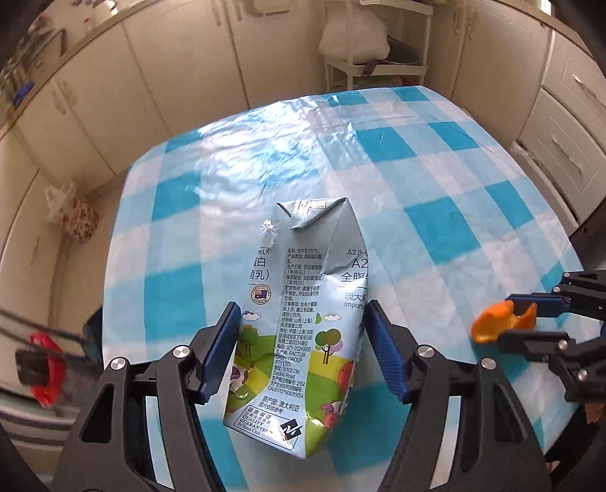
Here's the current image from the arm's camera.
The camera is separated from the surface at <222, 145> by 23.2 cm.
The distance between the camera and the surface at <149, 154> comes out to 24.7 cm.
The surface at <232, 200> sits 18.9 cm from the camera.
